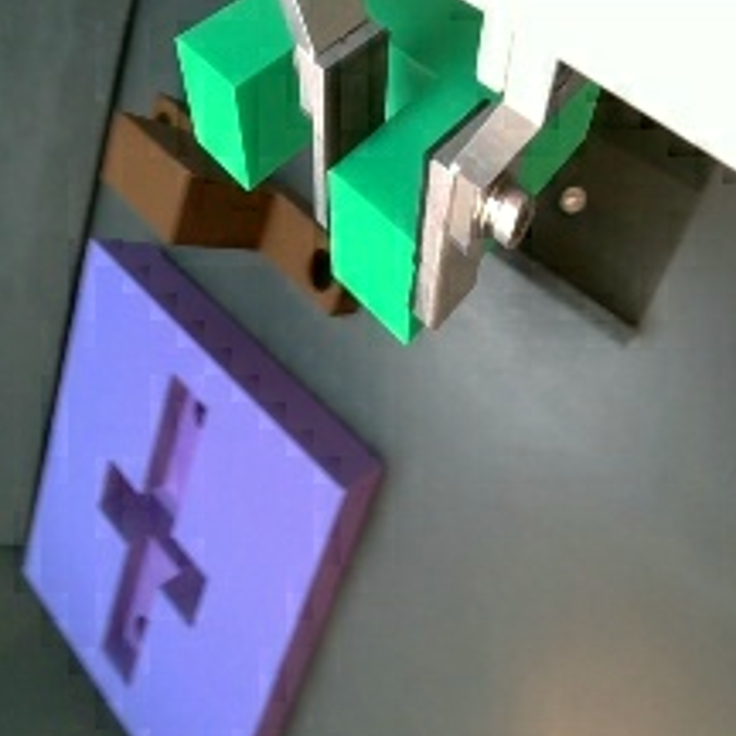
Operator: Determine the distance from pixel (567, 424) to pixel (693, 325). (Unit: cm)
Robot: ~6.9 centimeters
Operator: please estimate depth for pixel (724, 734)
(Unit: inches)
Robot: ~10.3 inches
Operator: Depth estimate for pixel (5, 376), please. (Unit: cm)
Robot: ~46.4 centimeters
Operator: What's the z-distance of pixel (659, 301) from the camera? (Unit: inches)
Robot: ~10.2 inches
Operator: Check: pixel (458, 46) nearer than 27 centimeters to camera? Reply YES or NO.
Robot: YES
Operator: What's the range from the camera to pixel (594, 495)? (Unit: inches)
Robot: ~11.0 inches
